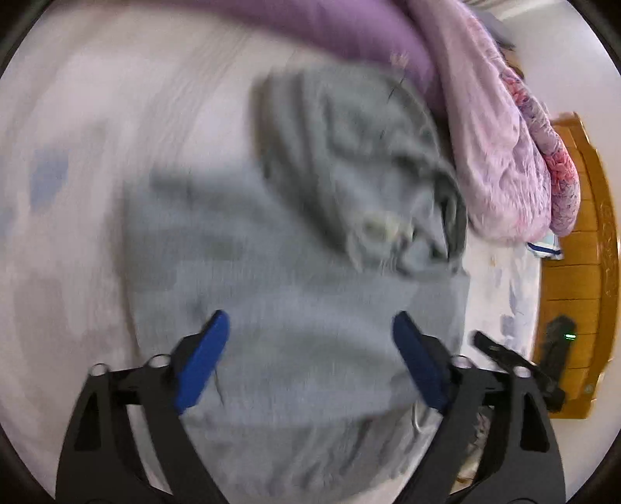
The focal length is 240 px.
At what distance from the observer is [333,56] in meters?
0.249

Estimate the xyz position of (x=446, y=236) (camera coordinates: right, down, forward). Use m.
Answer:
(0.206, -0.023, 0.317)

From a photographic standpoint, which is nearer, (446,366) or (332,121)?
(446,366)

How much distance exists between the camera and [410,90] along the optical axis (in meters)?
0.276

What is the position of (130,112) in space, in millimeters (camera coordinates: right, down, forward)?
(-162, -125, 139)

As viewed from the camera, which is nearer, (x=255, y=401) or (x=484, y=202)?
(x=255, y=401)

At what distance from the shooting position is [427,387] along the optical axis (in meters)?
0.071

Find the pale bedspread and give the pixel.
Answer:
(116, 116)

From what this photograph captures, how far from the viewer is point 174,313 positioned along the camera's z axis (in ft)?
0.507

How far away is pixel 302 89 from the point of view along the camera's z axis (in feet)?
0.672

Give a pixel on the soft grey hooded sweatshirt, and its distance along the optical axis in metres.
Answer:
(294, 279), 0.206 metres

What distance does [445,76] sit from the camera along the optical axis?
0.278m

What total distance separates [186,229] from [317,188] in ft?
0.405

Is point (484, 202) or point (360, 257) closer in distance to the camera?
point (360, 257)

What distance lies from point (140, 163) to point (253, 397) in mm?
222

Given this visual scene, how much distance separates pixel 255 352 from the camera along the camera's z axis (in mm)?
184

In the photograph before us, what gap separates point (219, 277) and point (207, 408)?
11.7 centimetres

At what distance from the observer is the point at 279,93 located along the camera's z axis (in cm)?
20.8

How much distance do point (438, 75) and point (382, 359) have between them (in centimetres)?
45.5
